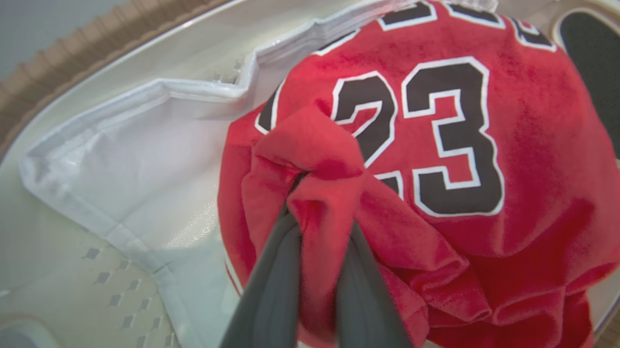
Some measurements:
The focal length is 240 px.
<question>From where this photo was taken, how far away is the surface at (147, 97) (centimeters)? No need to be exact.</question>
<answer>Somewhere near 9 centimeters.</answer>
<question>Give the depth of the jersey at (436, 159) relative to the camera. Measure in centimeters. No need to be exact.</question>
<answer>Estimated at 12 centimeters.</answer>
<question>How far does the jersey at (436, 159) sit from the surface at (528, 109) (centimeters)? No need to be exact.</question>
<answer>Estimated: 5 centimeters.</answer>
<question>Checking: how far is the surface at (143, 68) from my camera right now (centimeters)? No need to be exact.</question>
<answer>Somewhere near 9 centimeters.</answer>
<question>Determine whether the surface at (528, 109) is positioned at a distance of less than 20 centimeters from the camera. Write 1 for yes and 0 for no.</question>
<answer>1</answer>
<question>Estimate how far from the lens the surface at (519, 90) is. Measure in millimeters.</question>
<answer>Maybe 111 millimeters.</answer>
